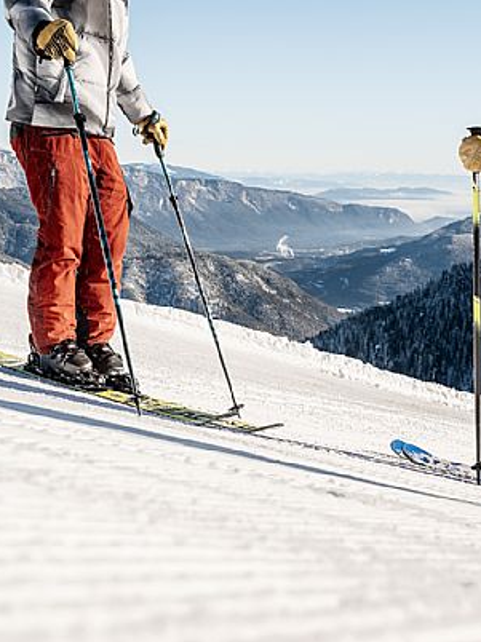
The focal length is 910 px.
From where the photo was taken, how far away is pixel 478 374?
463 centimetres

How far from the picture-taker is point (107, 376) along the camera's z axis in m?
5.30

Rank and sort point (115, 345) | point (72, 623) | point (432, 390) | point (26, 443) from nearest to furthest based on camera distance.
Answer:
point (72, 623), point (26, 443), point (115, 345), point (432, 390)

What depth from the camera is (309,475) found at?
3293mm

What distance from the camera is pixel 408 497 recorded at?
126 inches

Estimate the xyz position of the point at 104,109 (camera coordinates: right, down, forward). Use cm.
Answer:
(-75, -119, 517)

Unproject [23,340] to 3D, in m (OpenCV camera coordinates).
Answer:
(-1.66, 0.15, 7.21)

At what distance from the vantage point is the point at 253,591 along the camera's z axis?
140cm

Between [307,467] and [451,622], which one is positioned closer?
[451,622]

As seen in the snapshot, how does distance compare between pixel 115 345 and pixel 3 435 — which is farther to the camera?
pixel 115 345

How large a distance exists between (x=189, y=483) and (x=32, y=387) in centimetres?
244

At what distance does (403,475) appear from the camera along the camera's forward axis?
408 centimetres

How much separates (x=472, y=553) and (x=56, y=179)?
352cm

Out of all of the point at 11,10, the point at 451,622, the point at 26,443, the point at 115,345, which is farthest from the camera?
the point at 115,345

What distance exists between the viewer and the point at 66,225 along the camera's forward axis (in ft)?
16.1

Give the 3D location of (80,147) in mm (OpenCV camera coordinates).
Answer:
(-839, -919, 4905)

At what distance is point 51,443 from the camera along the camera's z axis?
8.51 ft

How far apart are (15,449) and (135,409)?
7.74 ft

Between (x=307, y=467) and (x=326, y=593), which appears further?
(x=307, y=467)

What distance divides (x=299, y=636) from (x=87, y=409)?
303 cm

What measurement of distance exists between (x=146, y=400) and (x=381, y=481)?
178 centimetres

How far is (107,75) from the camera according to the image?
5.21 m

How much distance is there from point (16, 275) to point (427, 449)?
8.76 m
